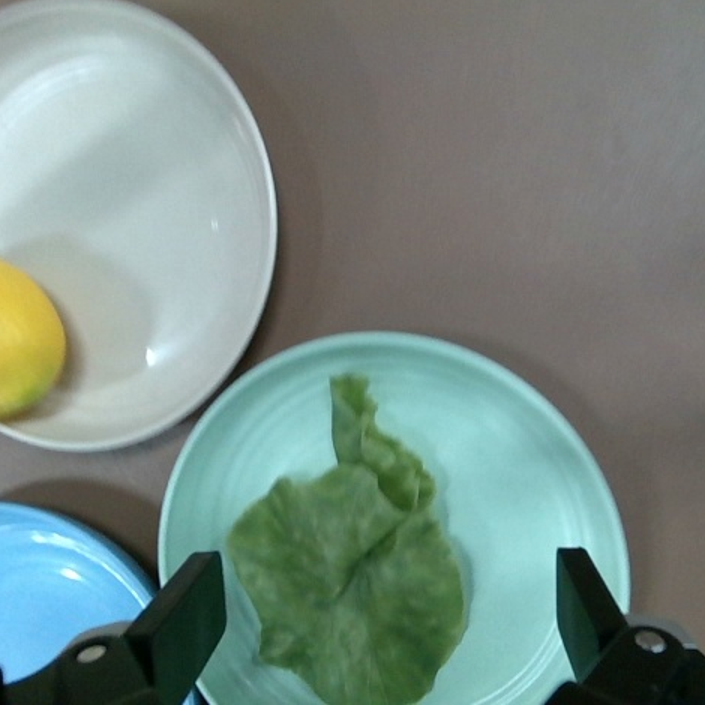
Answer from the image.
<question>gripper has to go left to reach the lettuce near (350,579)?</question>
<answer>yes</answer>
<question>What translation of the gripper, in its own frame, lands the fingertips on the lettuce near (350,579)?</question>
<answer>2.2 cm left, then 4.9 cm down, then 7.9 cm forward</answer>
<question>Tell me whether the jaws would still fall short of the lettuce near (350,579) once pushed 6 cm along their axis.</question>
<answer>yes</answer>
